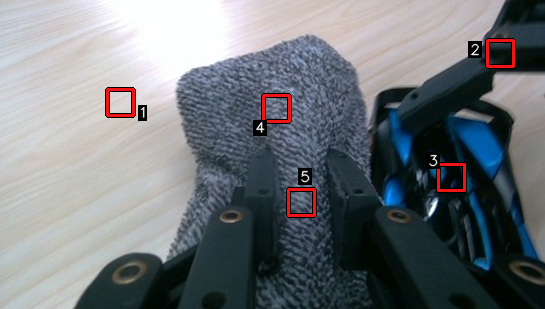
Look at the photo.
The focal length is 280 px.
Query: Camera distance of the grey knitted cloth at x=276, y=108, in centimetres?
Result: 8.8 cm
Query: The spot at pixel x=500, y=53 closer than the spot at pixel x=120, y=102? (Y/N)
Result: Y
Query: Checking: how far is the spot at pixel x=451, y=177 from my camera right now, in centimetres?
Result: 11.8 cm
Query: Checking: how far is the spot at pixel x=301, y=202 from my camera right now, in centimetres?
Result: 7.8 cm
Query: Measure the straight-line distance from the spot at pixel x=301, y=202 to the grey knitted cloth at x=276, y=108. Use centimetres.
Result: 3.0 cm
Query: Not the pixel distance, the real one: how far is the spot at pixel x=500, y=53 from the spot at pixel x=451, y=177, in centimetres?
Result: 5.1 cm
